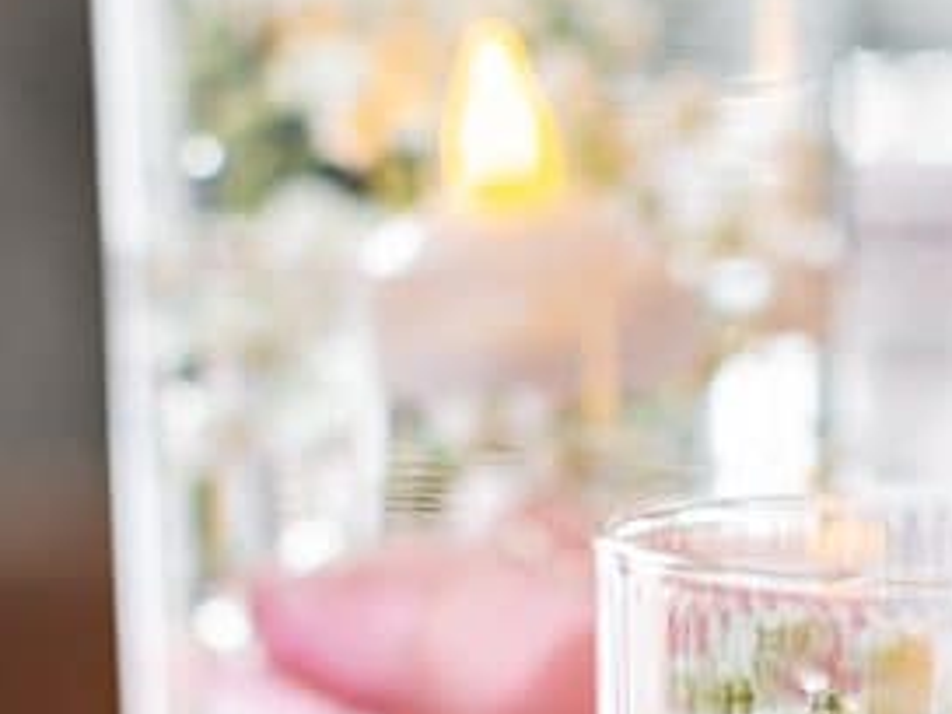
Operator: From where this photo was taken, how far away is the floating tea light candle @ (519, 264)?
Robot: That's 0.659 m.
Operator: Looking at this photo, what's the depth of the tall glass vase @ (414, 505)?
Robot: It's roughly 0.665 m from the lens.
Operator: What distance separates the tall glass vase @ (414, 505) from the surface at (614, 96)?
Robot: ~0.046 m
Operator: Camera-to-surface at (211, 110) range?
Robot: Depth: 0.674 m.
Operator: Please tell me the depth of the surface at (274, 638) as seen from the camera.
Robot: Somewhere near 0.667 m.
